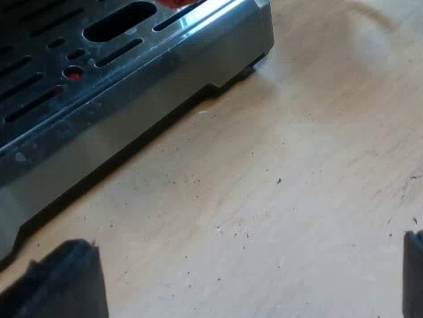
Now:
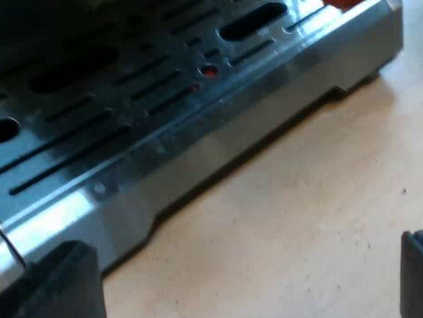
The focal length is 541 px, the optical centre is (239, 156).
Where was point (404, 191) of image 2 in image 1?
[279, 180]
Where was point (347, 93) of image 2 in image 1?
[223, 90]
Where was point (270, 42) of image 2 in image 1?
[138, 41]
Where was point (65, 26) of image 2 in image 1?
out of view
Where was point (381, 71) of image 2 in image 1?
[255, 66]
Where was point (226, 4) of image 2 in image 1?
[91, 4]
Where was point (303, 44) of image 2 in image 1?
[172, 42]
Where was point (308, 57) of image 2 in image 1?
[179, 55]
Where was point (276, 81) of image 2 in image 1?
[146, 80]
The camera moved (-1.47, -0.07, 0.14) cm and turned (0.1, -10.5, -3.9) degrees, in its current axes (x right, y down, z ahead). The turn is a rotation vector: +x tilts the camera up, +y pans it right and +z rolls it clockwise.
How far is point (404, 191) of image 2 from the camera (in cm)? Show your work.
Match in image 1: (279, 180)
Lens distortion: small
With the camera's turn undone = (279, 180) rotated by (-0.1, 10.5, 3.9) degrees = (379, 188)
Disparity in x = 379 - 404 = -25 px
Pixels from centre = 379 - 239 = 140 px
Depth = (focal length * move right - pixels from centre * move ahead) / disparity = (541 * (-1.47) - 140 * 0.14) / (-25) = (-795.27 - 19.6) / (-25) = -814.87 / (-25) = 32.6 cm
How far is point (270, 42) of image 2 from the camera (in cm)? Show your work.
Match in image 1: (138, 41)
Lens distortion: small
With the camera's turn undone = (138, 41) rotated by (-0.1, 10.5, 3.9) degrees = (246, 41)
Disparity in x = 246 - 270 = -24 px
Pixels from centre = 246 - 239 = 7 px
Depth = (focal length * move right - pixels from centre * move ahead) / disparity = (541 * (-1.47) - 7 * 0.14) / (-24) = (-795.27 - 0.98) / (-24) = -796.25 / (-24) = 33.2 cm
